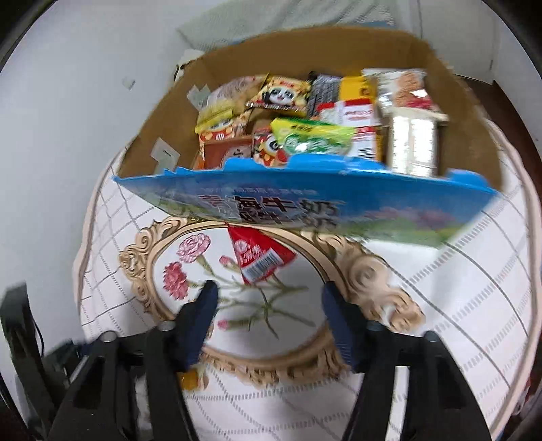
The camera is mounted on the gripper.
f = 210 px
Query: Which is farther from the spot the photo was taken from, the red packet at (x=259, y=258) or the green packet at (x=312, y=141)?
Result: That would be the red packet.
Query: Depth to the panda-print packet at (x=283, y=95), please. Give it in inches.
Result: About 9.1 inches from the camera.
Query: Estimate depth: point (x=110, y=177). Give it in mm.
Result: I'd estimate 353 millimetres.
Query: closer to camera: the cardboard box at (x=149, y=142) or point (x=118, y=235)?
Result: Looks like the cardboard box at (x=149, y=142).
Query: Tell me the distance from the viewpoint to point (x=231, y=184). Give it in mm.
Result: Close to 130 millimetres.
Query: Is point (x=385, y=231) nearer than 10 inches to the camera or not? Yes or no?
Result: yes
